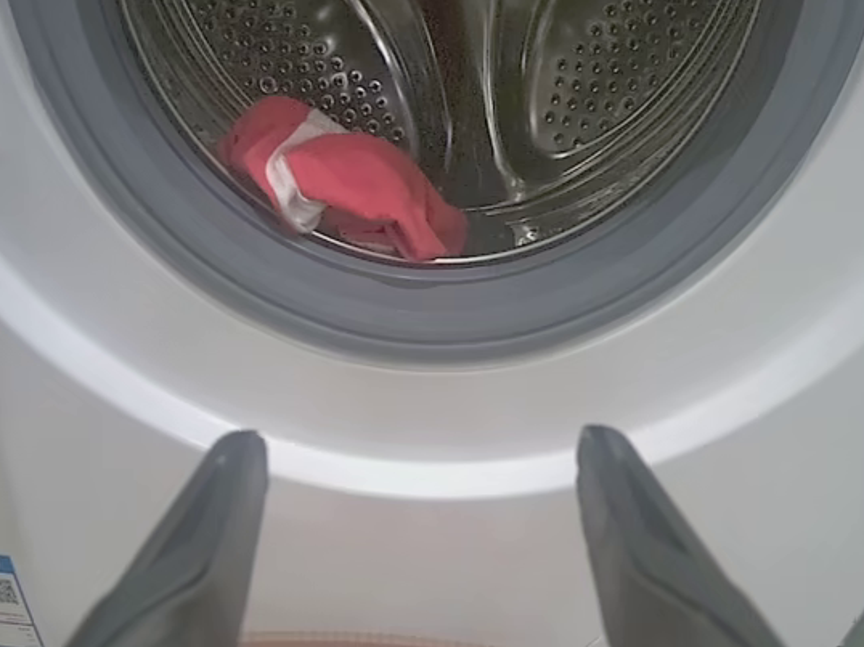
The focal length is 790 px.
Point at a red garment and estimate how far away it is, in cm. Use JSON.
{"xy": [355, 175], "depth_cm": 43.0}
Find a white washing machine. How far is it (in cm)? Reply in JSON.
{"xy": [776, 276], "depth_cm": 37.2}
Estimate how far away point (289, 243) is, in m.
0.410
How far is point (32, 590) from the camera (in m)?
0.516
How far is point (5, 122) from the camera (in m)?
0.340
